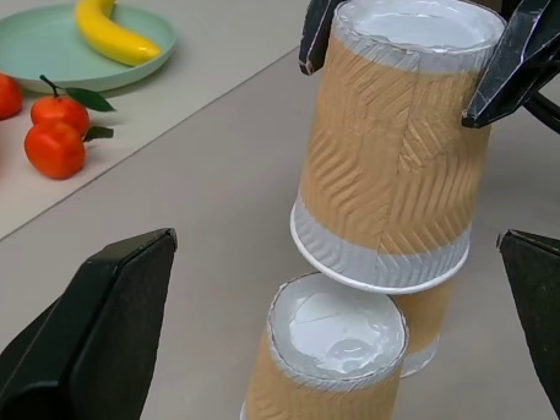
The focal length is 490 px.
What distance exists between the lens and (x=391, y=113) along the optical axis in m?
0.13

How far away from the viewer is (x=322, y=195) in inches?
6.31

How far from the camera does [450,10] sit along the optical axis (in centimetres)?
14.4

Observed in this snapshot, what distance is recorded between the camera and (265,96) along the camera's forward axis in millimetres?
473

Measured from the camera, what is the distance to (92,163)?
0.38 meters

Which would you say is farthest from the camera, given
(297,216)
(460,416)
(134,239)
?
(460,416)

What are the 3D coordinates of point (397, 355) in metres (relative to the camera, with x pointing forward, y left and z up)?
(0.165, -0.041, -0.051)

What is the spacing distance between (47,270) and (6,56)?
0.29 metres

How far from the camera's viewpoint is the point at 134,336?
78 mm

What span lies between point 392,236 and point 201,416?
14.0 cm

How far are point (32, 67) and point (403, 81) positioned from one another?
17.76 inches

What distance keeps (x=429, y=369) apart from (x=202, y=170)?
22.0cm

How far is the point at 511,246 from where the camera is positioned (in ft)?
0.31

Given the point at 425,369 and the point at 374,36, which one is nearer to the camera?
the point at 374,36

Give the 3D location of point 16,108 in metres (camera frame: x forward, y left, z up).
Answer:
(0.415, 0.224, 0.087)

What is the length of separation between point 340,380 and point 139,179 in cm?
25.5

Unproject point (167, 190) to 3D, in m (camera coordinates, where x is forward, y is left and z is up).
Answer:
(0.358, 0.083, 0.014)

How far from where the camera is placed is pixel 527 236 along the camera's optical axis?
0.09 meters

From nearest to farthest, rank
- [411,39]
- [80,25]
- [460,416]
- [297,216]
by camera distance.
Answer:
[411,39], [297,216], [460,416], [80,25]

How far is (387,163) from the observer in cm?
14.1

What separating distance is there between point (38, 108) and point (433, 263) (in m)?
0.34

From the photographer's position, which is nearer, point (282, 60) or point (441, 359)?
point (441, 359)
